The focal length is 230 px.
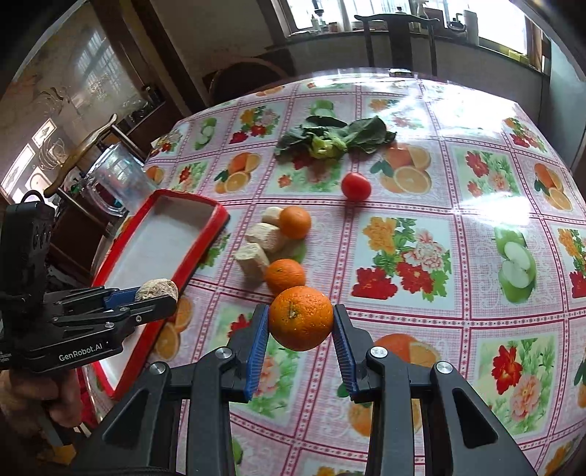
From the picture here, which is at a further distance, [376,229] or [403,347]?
[376,229]

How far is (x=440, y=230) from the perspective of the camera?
0.653 ft

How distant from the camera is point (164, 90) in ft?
3.568

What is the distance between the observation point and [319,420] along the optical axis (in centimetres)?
14.4

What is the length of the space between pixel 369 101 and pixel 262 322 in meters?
0.384

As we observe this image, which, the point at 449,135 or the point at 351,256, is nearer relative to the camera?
the point at 351,256

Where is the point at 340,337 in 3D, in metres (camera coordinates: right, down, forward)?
(0.018, 0.037, 0.092)

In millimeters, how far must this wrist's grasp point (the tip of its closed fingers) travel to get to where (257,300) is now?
97

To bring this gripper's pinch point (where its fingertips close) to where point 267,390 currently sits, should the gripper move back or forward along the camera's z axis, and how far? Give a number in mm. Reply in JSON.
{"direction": "forward", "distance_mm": 39}

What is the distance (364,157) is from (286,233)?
6.09 inches

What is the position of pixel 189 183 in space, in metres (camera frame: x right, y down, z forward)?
(-0.202, -0.128, 0.369)

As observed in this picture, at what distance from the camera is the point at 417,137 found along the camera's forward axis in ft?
0.837

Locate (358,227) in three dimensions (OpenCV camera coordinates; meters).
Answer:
(0.062, -0.026, 0.228)

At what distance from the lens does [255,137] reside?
35.7cm

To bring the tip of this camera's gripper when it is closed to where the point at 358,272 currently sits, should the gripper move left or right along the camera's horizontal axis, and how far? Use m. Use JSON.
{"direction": "right", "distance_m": 0.054}

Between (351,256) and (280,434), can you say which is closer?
(280,434)

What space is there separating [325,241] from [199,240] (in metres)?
0.143

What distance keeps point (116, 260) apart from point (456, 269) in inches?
19.57

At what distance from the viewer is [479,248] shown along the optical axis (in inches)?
6.75

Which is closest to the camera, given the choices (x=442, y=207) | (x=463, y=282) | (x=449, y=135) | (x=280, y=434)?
(x=280, y=434)

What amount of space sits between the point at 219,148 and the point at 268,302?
0.322m

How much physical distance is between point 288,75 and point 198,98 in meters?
0.753

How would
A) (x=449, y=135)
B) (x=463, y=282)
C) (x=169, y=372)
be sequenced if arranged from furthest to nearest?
(x=449, y=135) > (x=463, y=282) > (x=169, y=372)

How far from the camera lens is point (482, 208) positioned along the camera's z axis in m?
0.188

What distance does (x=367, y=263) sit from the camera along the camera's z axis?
20.6 centimetres

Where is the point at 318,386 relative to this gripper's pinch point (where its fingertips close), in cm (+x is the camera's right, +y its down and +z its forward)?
(1.5, 7.3, 3.1)

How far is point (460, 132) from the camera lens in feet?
0.763
